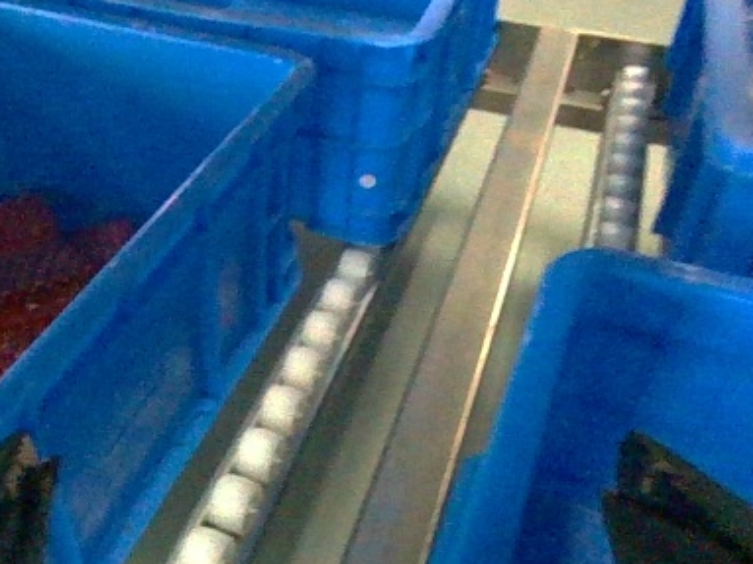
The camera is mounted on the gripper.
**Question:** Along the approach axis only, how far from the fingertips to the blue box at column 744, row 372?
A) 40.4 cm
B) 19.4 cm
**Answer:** B) 19.4 cm

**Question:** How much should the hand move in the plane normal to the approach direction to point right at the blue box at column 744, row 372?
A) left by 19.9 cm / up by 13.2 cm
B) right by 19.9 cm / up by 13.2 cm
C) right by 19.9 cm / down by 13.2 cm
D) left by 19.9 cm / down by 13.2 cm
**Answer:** C) right by 19.9 cm / down by 13.2 cm

